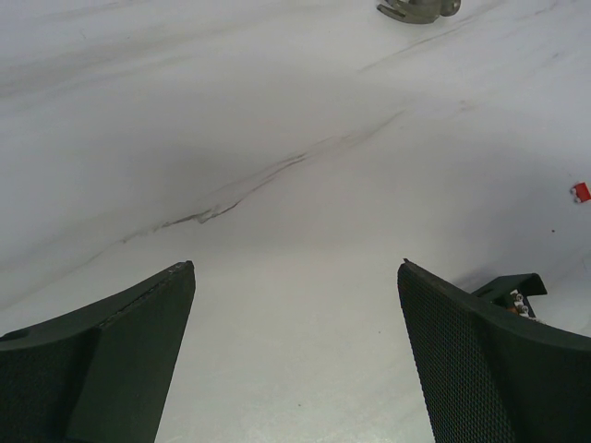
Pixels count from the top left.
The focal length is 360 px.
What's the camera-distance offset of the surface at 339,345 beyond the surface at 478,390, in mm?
174 mm
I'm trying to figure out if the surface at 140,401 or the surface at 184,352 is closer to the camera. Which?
The surface at 140,401
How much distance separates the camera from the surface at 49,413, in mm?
69 mm
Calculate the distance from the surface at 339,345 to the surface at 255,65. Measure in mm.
217 mm
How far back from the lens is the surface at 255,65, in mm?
276 mm
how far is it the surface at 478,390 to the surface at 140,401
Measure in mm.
91 mm
